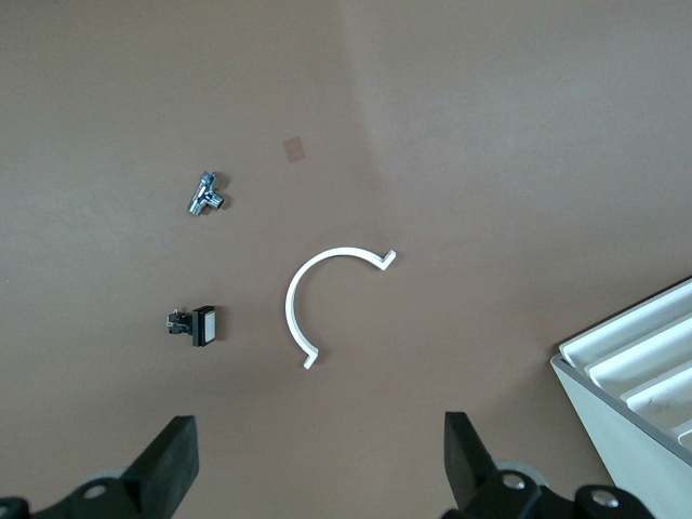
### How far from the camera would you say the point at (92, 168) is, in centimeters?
56.2 centimeters.

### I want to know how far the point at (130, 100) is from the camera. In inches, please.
21.7 inches.

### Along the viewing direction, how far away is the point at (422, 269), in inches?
22.6 inches.

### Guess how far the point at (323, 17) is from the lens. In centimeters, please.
53.7 centimeters.

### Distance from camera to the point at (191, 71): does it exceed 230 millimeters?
Yep.

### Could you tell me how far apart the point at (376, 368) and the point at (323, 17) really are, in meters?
0.474 meters.

